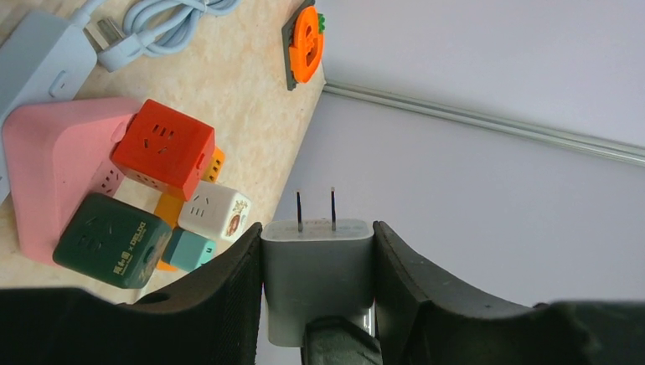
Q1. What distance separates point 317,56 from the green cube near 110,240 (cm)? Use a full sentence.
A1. The distance from point 317,56 to the green cube near 110,240 is 57.3 centimeters.

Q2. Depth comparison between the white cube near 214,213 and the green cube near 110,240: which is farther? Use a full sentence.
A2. Depth comparison of the white cube near 214,213 and the green cube near 110,240: the farther is the white cube.

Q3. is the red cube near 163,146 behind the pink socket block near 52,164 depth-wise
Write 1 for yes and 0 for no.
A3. 1

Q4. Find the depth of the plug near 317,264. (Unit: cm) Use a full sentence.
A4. The plug near 317,264 lies at roughly 12.4 centimeters from the camera.

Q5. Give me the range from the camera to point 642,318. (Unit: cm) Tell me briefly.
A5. The distance between the lens and point 642,318 is 3.3 centimeters.

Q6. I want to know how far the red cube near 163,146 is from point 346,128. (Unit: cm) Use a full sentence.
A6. The red cube near 163,146 and point 346,128 sit about 68.9 centimeters from each other.

